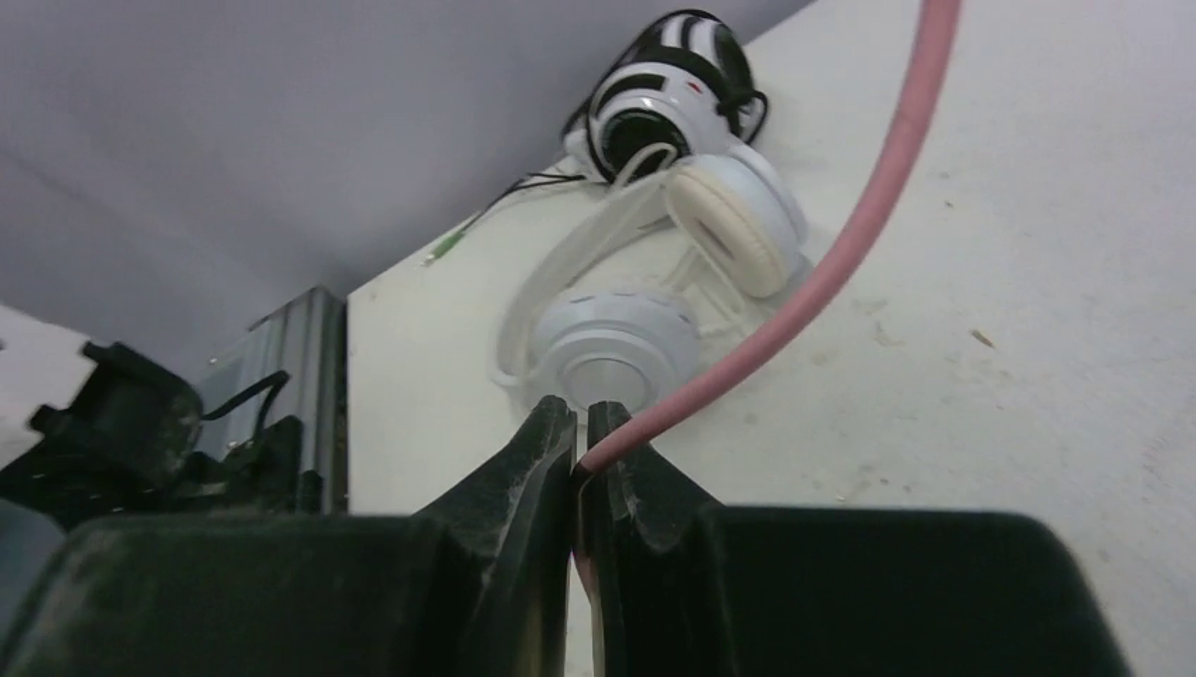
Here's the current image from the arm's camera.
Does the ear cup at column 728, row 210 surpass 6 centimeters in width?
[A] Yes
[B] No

[B] No

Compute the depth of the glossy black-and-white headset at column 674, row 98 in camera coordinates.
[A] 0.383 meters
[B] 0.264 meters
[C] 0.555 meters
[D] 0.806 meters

[A] 0.383 meters

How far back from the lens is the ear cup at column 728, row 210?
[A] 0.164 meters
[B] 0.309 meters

[B] 0.309 meters

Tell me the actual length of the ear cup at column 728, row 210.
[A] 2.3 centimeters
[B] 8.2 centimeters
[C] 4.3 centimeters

[B] 8.2 centimeters

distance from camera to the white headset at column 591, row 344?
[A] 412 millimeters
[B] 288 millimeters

[B] 288 millimeters

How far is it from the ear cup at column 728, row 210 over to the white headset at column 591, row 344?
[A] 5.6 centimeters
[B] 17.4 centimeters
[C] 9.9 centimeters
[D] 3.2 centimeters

[C] 9.9 centimeters

